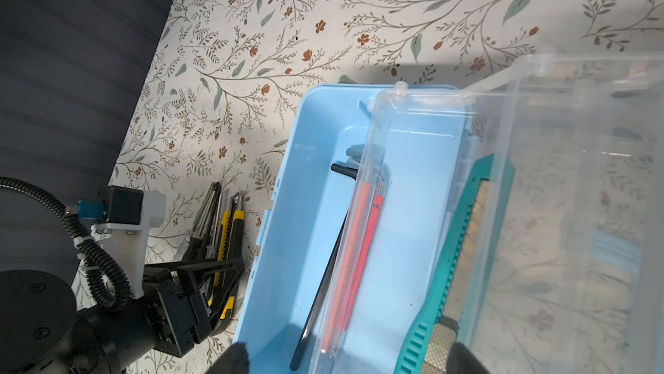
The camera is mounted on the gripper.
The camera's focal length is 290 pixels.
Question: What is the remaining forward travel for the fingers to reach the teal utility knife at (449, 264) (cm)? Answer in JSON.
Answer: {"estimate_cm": 7.5}

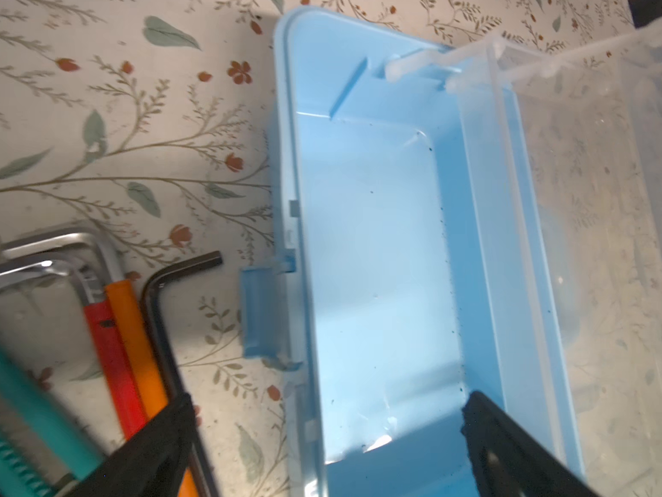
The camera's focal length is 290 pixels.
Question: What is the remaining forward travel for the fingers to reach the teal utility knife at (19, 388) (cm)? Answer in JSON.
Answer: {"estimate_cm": 2.5}

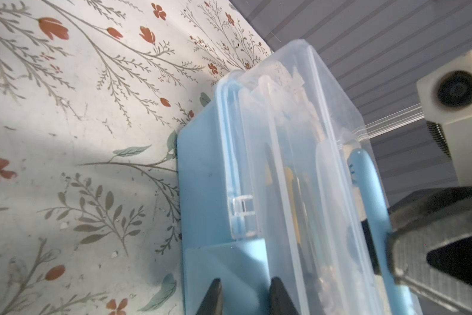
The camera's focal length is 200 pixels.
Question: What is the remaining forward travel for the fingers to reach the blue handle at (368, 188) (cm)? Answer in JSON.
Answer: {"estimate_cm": 2.1}

